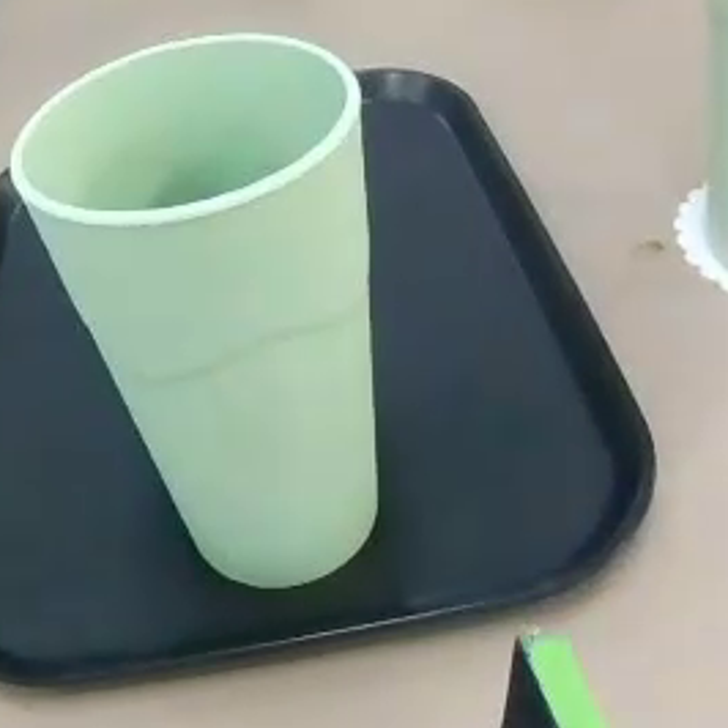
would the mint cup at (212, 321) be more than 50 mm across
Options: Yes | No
Yes
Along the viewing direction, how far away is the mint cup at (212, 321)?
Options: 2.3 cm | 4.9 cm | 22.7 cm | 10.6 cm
22.7 cm
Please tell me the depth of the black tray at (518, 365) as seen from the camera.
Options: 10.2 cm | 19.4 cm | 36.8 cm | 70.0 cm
36.8 cm
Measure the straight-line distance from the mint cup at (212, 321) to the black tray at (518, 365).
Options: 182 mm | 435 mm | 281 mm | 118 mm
182 mm
